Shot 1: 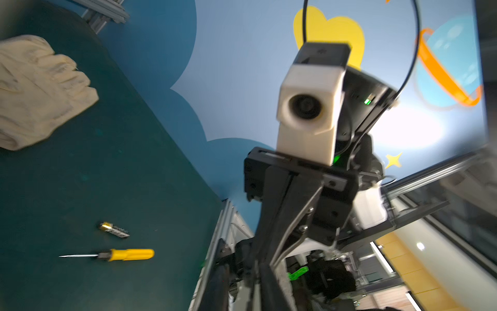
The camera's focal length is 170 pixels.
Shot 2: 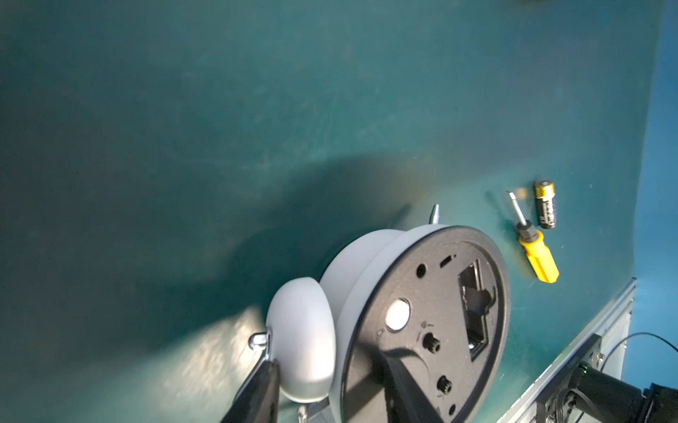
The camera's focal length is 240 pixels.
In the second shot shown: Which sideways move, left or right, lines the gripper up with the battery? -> right
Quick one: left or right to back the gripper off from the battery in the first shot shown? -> right
